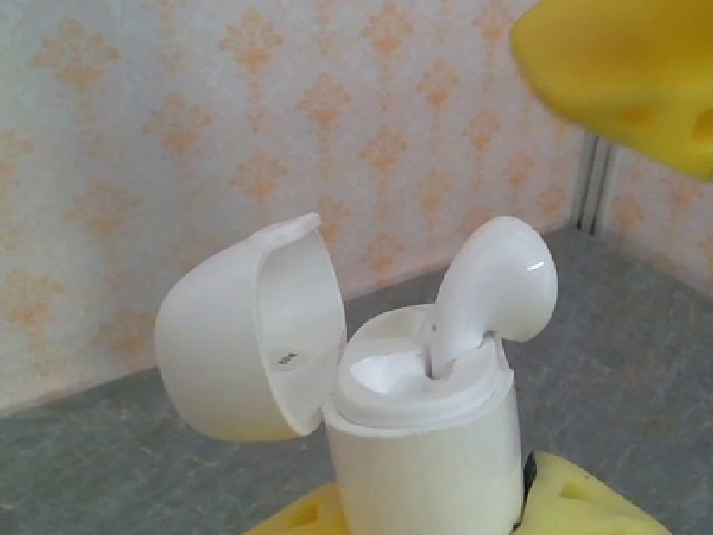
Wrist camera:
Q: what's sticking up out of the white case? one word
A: earbud
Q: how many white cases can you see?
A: there's one white case.
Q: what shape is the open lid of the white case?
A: a rounded dome
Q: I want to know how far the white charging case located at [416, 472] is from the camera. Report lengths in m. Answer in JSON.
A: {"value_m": 0.064}
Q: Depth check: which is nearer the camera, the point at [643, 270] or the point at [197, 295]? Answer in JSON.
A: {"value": "point at [197, 295]"}
